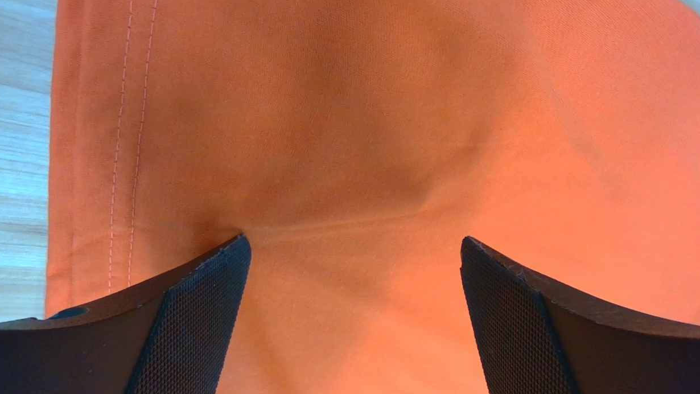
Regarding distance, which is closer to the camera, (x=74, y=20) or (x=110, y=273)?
(x=74, y=20)

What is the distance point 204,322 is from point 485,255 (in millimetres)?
90

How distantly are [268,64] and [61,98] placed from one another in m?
0.06

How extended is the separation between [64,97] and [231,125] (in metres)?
0.05

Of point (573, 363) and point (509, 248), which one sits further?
point (509, 248)

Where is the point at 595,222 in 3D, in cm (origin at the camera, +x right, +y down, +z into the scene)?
(14.8, 1.6, 21.9)

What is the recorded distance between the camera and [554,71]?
16.2 centimetres

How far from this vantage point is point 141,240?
13.7 centimetres

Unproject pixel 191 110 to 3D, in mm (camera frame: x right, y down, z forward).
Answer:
(-53, -29, 124)

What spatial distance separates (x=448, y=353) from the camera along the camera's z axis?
0.21 metres

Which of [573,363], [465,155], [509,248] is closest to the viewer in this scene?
[573,363]

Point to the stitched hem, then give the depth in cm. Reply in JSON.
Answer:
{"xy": [127, 118], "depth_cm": 11.9}

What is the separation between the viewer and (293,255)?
0.16 meters

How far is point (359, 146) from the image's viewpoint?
14.6 centimetres

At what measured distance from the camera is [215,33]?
116 mm

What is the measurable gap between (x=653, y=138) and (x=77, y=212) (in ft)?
0.91

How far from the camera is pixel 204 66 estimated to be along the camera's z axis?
120 mm

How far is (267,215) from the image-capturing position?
146 mm
